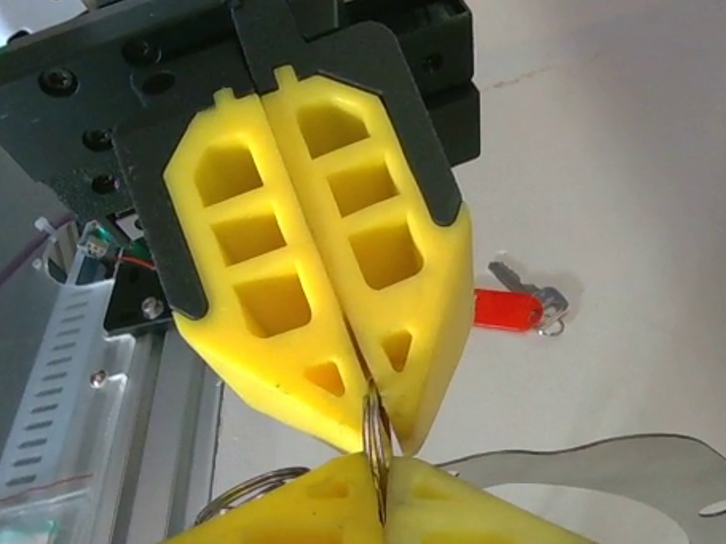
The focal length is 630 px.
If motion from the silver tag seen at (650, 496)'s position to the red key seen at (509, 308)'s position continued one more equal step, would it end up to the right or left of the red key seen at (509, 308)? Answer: left
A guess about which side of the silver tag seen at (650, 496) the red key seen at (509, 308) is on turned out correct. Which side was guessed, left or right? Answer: left
